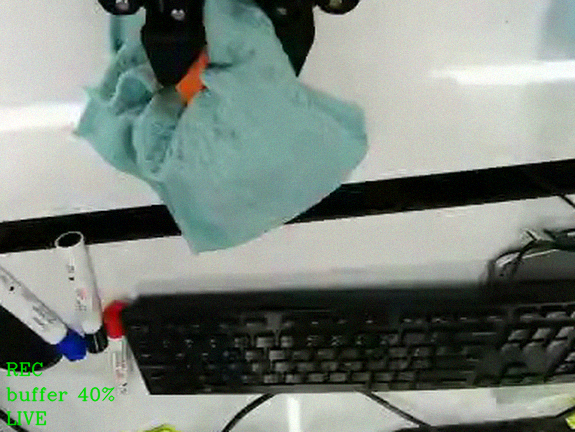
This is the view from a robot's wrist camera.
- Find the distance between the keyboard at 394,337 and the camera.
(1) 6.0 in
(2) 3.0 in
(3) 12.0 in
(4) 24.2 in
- (3)
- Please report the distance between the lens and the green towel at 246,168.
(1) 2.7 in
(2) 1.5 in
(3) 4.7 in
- (3)
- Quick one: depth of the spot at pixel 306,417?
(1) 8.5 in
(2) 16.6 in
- (2)
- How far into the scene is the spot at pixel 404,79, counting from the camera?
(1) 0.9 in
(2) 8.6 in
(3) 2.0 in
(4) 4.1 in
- (2)
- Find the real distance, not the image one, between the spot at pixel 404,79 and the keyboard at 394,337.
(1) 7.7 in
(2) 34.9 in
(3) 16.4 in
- (1)
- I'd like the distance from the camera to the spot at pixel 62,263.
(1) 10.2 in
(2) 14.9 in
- (1)
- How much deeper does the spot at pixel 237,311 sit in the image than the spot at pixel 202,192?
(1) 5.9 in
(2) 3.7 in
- (1)
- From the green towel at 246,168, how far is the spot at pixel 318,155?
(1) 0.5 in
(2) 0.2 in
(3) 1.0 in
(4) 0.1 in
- (3)
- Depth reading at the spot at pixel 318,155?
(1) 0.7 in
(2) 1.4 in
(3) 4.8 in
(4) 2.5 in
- (3)
